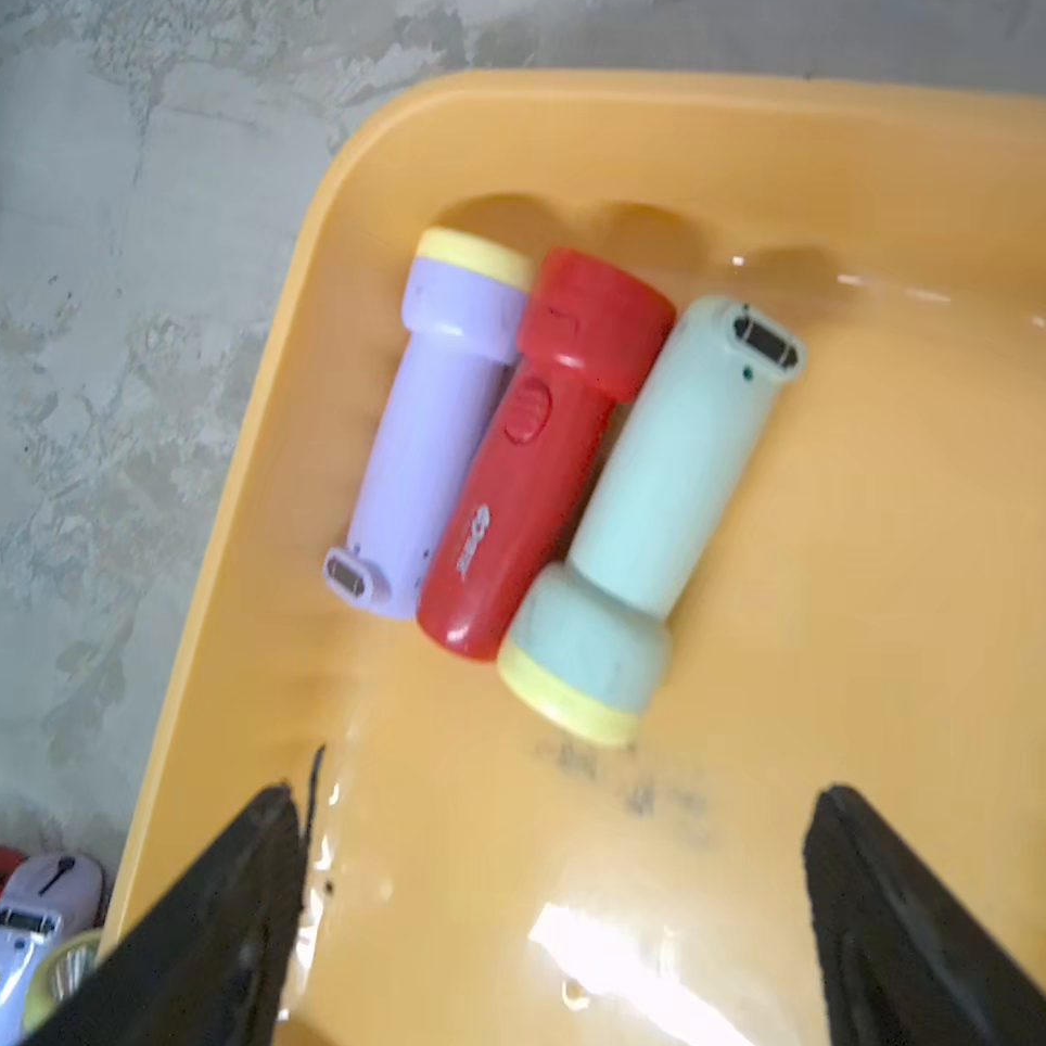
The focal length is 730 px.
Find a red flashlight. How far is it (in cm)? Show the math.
Pixel: (594, 329)
Endpoints: (435, 639), (620, 269)
Apparent size = sqrt((620 - 435)^2 + (639 - 269)^2) = 414 px
Physical size: about 12.0 cm
Distance from the camera = focal length * physical size / apparent size = 730 * 12.0 / 414 = 21.2 cm
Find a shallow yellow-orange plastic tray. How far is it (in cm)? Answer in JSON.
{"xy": [1013, 613], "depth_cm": 20.2}
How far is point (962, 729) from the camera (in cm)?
20.2
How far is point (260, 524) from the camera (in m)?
0.235
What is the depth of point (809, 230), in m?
0.221
